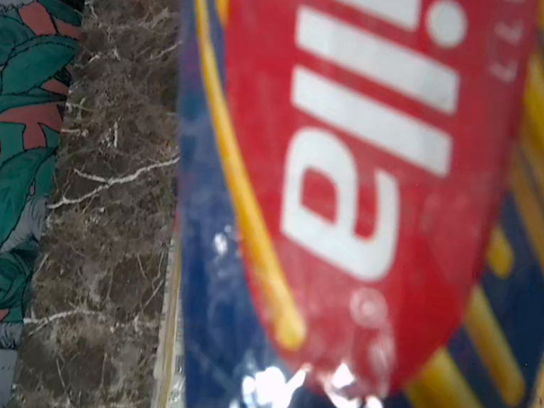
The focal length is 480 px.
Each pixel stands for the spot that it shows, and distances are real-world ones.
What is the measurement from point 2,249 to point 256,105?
2.848ft

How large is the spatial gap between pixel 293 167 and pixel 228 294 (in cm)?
1.6

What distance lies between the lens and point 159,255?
663mm

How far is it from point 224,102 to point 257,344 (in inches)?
1.03

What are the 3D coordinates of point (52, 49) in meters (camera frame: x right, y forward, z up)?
(-0.383, 0.881, 0.261)

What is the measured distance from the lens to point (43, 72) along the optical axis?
869 mm

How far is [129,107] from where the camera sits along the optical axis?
2.455 feet

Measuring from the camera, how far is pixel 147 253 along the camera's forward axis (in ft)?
2.217

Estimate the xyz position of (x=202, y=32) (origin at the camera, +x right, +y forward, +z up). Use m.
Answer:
(-0.008, 0.056, 0.019)

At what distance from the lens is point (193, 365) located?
0.063 m

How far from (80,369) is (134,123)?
1.068ft

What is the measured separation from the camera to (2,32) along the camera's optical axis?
2.649 ft

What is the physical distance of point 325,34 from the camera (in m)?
0.050

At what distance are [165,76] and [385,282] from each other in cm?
71.6

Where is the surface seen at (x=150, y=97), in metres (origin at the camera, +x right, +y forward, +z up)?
(-0.176, 0.729, 0.151)

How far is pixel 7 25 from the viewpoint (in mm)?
816

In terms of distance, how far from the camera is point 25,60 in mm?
842
